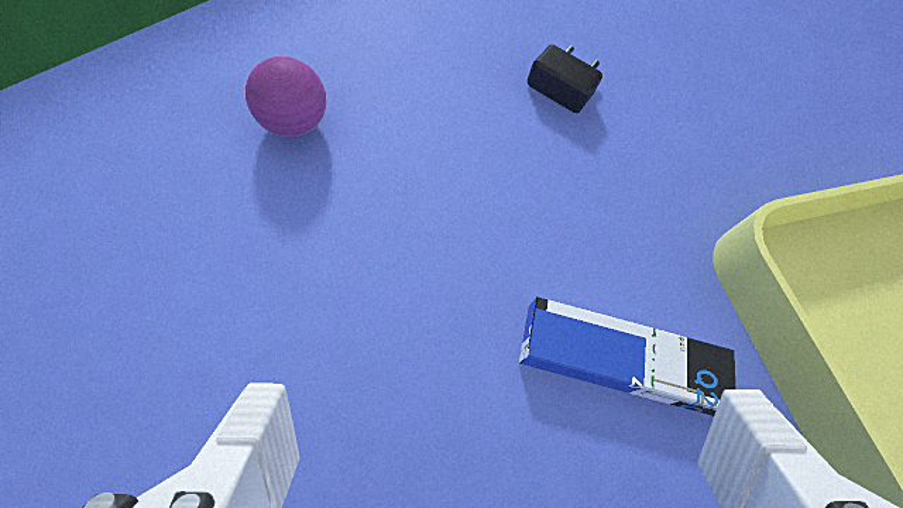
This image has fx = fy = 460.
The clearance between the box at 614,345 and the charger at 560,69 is 5 inches.
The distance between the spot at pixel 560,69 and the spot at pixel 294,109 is 6 inches.
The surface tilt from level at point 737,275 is 90°.
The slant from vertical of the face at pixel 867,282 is 90°.
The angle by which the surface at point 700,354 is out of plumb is 90°.
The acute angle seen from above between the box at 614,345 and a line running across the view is 14°.
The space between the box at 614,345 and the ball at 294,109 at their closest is 6 inches.
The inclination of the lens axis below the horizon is 63°.
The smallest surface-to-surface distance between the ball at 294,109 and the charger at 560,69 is 5 inches.
